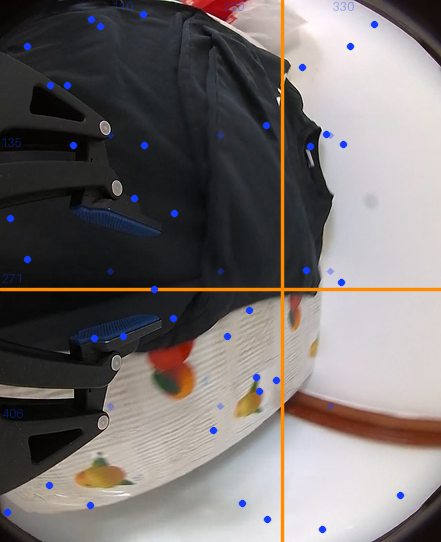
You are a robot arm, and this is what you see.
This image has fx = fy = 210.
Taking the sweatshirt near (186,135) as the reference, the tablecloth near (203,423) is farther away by 52 millimetres.
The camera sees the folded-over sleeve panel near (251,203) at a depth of 196 millimetres.
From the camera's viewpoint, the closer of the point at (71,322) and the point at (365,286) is the point at (71,322).
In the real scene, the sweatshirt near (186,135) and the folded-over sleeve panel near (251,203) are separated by 98 millimetres, point to point.
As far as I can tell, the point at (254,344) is 279 millimetres from the camera.
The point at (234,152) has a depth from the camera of 185 millimetres.
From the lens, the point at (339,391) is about 410 millimetres away.
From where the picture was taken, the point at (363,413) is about 327 millimetres away.
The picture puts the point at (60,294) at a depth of 115 millimetres.
